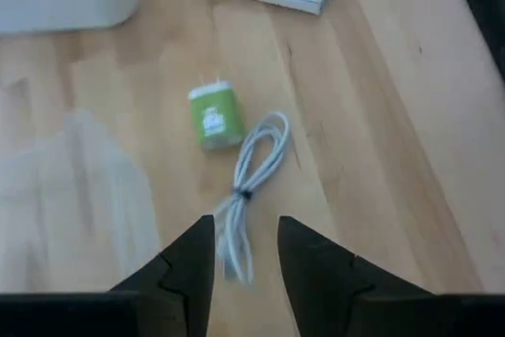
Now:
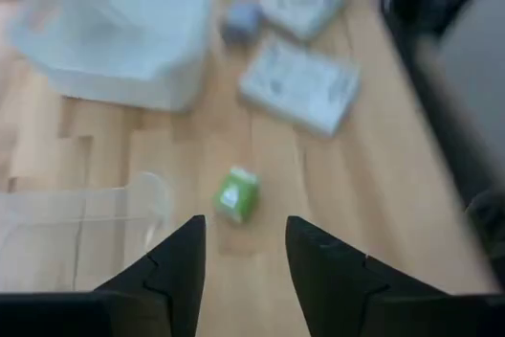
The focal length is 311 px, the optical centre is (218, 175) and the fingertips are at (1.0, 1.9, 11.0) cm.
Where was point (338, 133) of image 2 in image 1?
[327, 5]
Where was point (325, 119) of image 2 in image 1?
out of view
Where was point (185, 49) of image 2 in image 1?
out of view
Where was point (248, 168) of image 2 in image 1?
[220, 77]
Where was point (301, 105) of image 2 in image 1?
out of view
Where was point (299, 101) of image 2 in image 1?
out of view
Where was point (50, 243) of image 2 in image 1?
[9, 218]
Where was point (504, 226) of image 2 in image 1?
out of view
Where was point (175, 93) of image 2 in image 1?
[112, 2]
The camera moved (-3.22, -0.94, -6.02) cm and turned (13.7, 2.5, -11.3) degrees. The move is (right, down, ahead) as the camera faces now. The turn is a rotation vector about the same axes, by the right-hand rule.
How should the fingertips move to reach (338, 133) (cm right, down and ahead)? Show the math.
Same point in image 1: (327, 5)
Lens distortion: small
Without the rotation = (327, 5) rotated by (-13.7, -2.5, 11.3) degrees = (325, 113)
Parallax in y = 113 − 133 = -20 px
Pixels from centre = 113 − 175 = -62 px
Depth = (focal length × move down − pixels from centre × move ahead) ÷ parallax = (311 × (-0.94) − (-62) × (-6.02)) ÷ (-20) = (-292.34 − 373.24) ÷ (-20) = -665.58 ÷ (-20) = 33.3 cm
Right of the camera = (x − centre x) × depth ÷ focal length = (338 − 218) × 33.3 ÷ 311 = 12.8 cm
Down from the camera = (y − centre y) × depth ÷ focal length = (133 − 175) × 33.3 ÷ 311 = -4.5 cm
From the fingertips = (right, down, depth) − fingertips = (12.8, -4.5, 33.3) − (1.0, 1.9, 11.0) = (11.8, -6.4, 22.3) cm
Between the fingers? no
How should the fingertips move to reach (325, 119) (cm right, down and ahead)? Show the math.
Same point in image 1: out of view, so can't triangulate
Depth ≈ 32.1 cm
Right of the camera = (x − centre x) × depth ÷ focal length = (325 − 218) × 32.1 ÷ 311 = 11.0 cm
Down from the camera = (y − centre y) × depth ÷ focal length = (119 − 175) × 32.1 ÷ 311 = -5.8 cm
From the fingertips = (right, down, depth) − fingertips = (11.0, -5.8, 32.1) − (1.0, 1.9, 11.0) = (10.0, -7.7, 21.1) cm
Between the fingers? no
